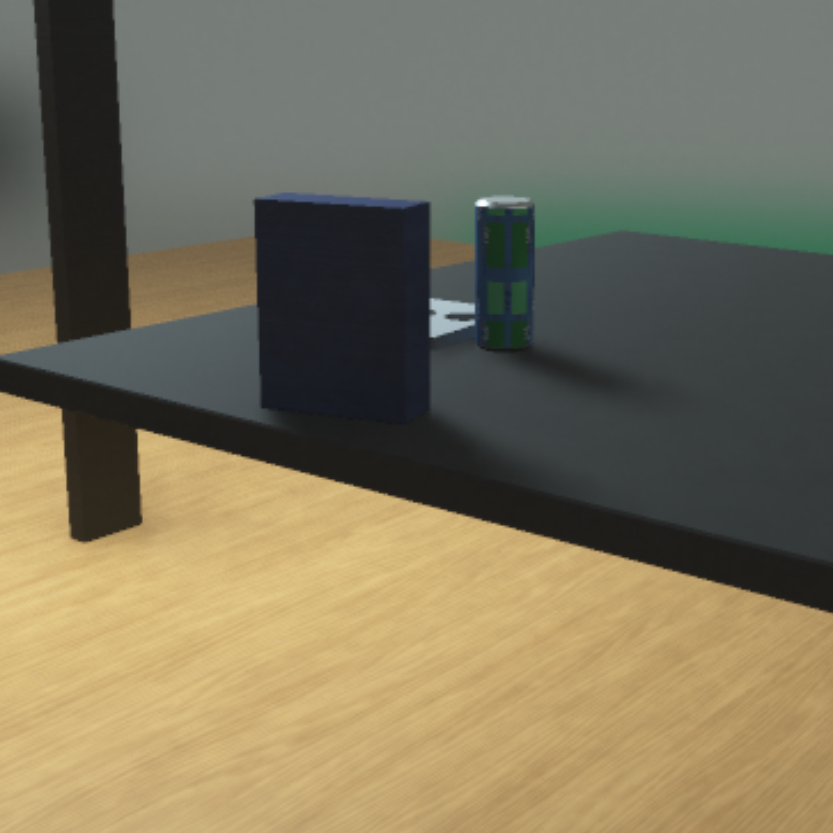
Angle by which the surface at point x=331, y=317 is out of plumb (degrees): 0
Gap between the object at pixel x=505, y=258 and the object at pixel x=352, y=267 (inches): 7.8
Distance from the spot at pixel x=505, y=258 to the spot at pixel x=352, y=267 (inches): 9.7
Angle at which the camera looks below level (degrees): 16
